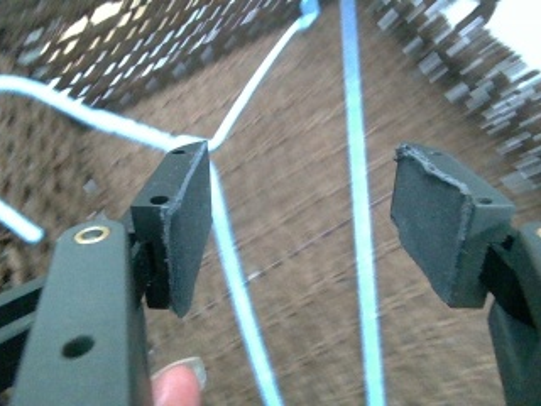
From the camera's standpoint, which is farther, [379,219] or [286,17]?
[286,17]

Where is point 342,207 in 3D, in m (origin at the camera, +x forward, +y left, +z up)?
(0.228, -0.045, -0.003)

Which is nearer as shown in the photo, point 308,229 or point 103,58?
point 308,229

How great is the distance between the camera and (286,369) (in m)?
0.195

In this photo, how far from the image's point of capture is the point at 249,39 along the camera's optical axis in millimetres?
298

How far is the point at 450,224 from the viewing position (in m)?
0.088

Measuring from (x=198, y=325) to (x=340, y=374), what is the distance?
83 mm

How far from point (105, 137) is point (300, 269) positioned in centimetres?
17.7

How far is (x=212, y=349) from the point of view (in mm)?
205

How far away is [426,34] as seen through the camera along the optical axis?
0.240m

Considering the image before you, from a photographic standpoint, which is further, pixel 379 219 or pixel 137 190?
pixel 137 190

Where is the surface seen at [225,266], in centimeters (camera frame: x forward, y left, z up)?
(22.3, 2.7, -3.8)

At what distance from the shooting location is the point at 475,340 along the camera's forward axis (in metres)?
0.187

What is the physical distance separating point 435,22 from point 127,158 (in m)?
0.226

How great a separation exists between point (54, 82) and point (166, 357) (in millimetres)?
204

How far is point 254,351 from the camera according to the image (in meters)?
0.201

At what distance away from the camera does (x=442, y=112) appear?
24.5 cm
